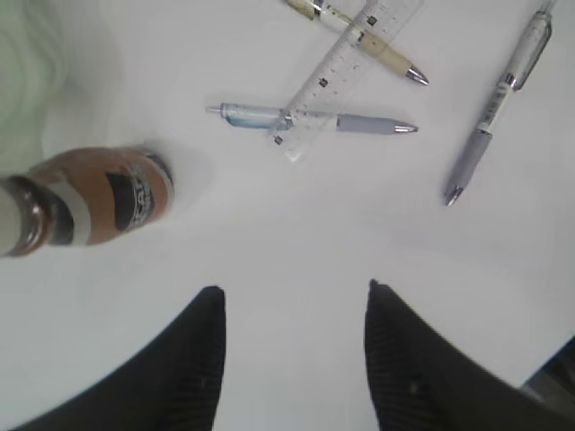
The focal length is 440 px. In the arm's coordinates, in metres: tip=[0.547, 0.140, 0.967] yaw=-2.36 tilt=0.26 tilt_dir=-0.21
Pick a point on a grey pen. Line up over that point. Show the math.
Grey pen: pixel (537, 31)
Where the gripper would land: (333, 202)
Offset right in the picture ≈ 0.129 m
Offset up in the picture ≈ 0.116 m
Picture right, in the arm's axes = (cos(yaw), sin(yaw)) = (cos(-2.36), sin(-2.36)) = (-0.710, -0.704)
Picture up, in the arm's axes = (-sin(yaw), cos(yaw)) = (0.704, -0.710)
Move = offset right * picture right + offset up * picture up = 0.129 * (-0.710, -0.704) + 0.116 * (0.704, -0.710) = (-0.010, -0.173) m
New position = tip + move = (0.547, 0.140) + (-0.010, -0.173) = (0.537, -0.033) m
Distance to move = sqrt((-0.010)^2 + (-0.173)^2) = 0.173 m
Lined up to begin with (within 0.02 m)? 0.173 >= 0.02, so no
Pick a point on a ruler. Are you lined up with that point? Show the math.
Ruler: pixel (326, 92)
Where the gripper would land: (333, 202)
Offset right in the picture ≈ -0.007 m
Offset up in the picture ≈ 0.078 m
Picture right, in the arm's axes = (cos(yaw), sin(yaw)) = (cos(-2.36), sin(-2.36)) = (-0.710, -0.704)
Picture up, in the arm's axes = (-sin(yaw), cos(yaw)) = (0.704, -0.710)
Move = offset right * picture right + offset up * picture up = -0.007 * (-0.710, -0.704) + 0.078 * (0.704, -0.710) = (0.060, -0.050) m
New position = tip + move = (0.547, 0.140) + (0.060, -0.050) = (0.607, 0.090) m
Distance to move = sqrt(0.060^2 + (-0.050)^2) = 0.078 m
Lined up (within 0.02 m)? 0.078 >= 0.02, so no
